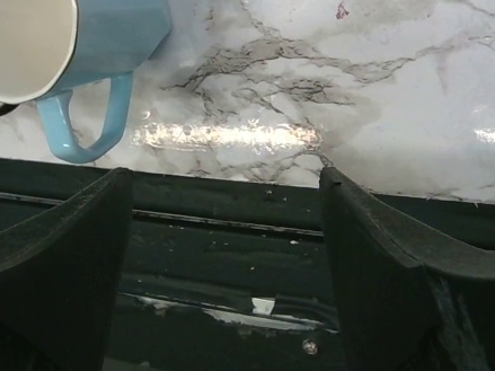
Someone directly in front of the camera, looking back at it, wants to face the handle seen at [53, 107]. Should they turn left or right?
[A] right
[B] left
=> A
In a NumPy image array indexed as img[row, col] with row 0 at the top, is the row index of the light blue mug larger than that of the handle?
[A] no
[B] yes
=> A
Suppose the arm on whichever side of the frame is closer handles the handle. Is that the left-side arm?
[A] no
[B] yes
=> B
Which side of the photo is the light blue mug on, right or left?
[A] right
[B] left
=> B
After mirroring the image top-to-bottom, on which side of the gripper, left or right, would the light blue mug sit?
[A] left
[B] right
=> A
